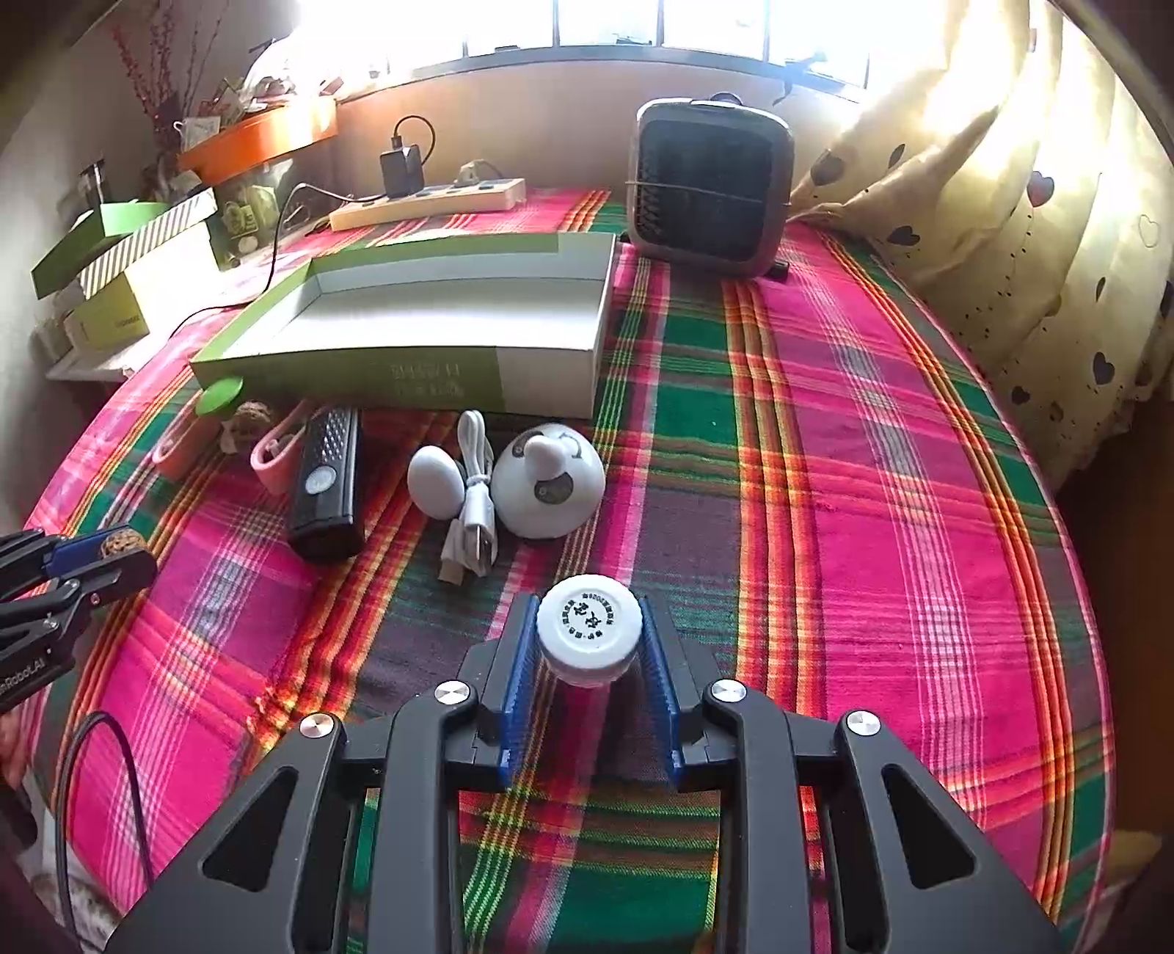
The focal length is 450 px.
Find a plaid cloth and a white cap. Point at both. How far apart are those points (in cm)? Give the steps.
Plaid cloth: pixel (833, 508), depth ≈ 16.1 cm
White cap: pixel (588, 617), depth ≈ 11.0 cm
Gap in the image plane ≈ 10.2 cm
Depth gap = 16.1 - 11.0 = 5.1 cm
Straight-line distance = √(gap in the image plane² + depth gap²) = √(10.2² + 5.1²) = 11.4 cm
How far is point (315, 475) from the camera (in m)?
0.14
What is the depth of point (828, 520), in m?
0.16
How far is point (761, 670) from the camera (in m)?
0.12
